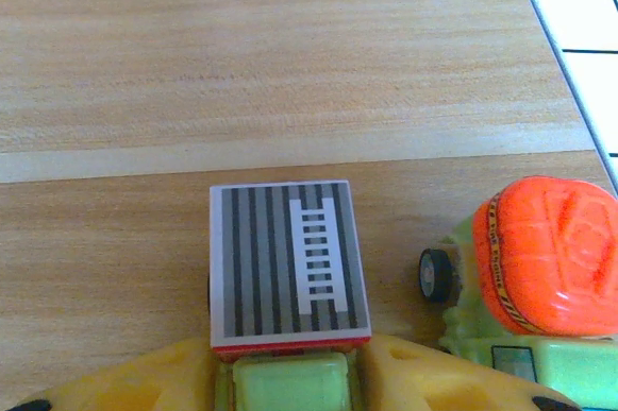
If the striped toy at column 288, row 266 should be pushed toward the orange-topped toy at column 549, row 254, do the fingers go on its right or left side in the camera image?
left
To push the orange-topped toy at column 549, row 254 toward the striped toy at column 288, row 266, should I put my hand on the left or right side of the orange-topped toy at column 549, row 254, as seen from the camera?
right
